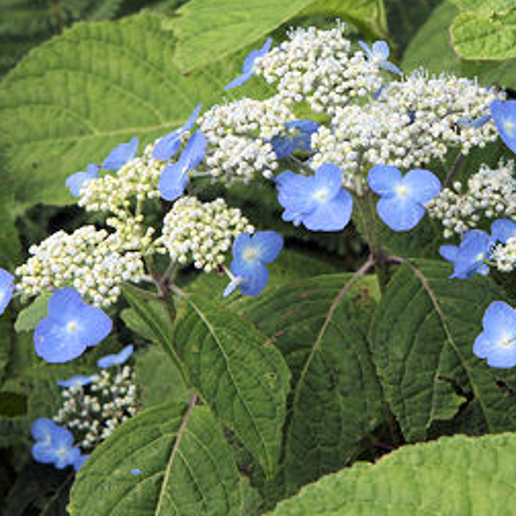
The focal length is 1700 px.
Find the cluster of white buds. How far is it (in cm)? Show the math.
Location: (80, 265)
Endpoints: (17, 269), (142, 265)
Size in the image = sqrt((142 - 17)**2 + (269 - 265)**2) = 125 px
True size ~ 4.7 cm
Depth = focal length * true size / size in the image = 1700 * 4.7 / 125 = 63.9 cm
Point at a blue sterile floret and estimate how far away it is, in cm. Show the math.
Location: (70, 326)
Endpoints: (37, 353), (93, 306)
Size in the image = sqrt((93 - 37)**2 + (353 - 306)**2) = 73 px
True size ~ 2.7 cm
Depth = focal length * true size / size in the image = 1700 * 2.7 / 73 = 62.9 cm
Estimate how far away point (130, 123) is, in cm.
85.2
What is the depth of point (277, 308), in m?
0.706
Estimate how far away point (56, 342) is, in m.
0.642
